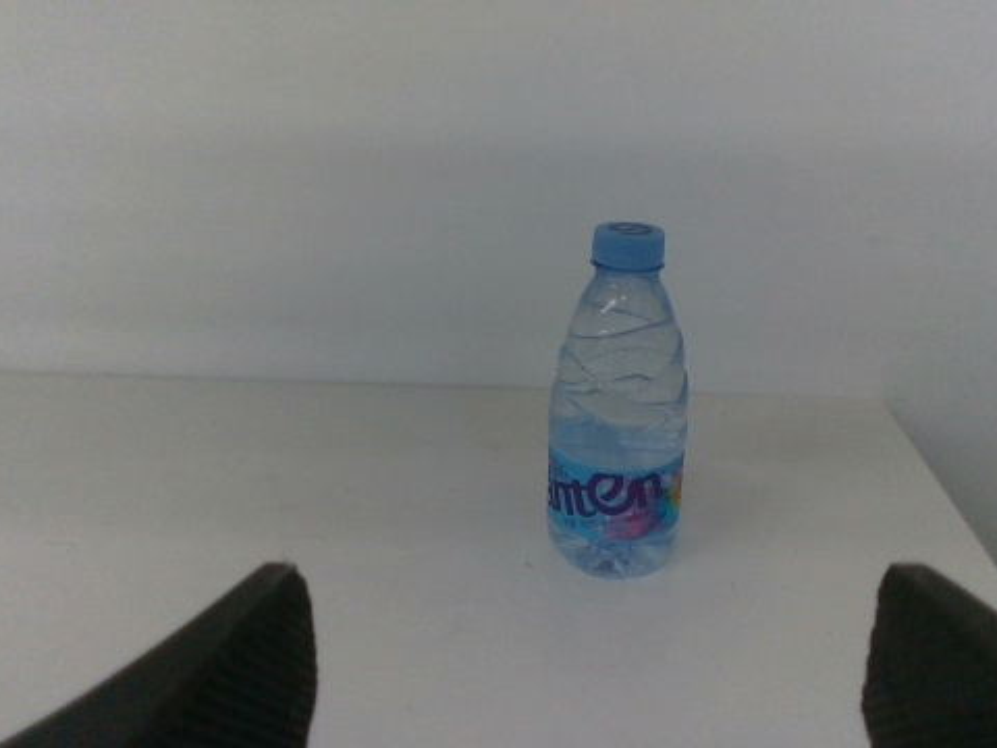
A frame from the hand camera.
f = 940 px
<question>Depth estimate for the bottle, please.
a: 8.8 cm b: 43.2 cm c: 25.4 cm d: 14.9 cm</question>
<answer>b: 43.2 cm</answer>
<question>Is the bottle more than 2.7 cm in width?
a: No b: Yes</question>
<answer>b: Yes</answer>
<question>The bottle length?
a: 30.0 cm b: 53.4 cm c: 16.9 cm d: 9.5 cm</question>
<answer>c: 16.9 cm</answer>
